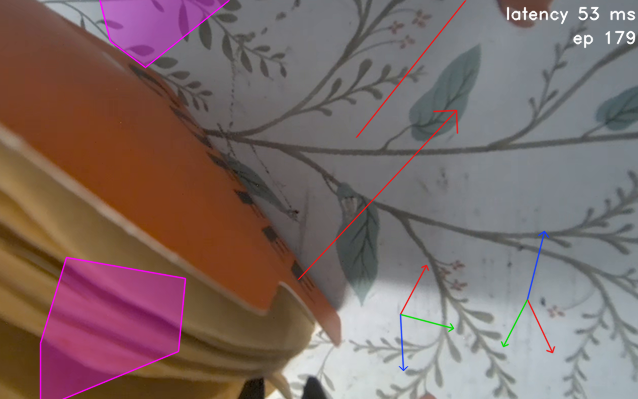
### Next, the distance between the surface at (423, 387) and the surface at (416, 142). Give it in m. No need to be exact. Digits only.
0.08

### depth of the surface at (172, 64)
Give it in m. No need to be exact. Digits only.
0.12

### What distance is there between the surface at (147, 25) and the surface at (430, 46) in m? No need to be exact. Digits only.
0.10

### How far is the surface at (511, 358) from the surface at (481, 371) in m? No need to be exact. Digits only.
0.01

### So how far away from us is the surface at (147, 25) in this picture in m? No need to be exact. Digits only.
0.12

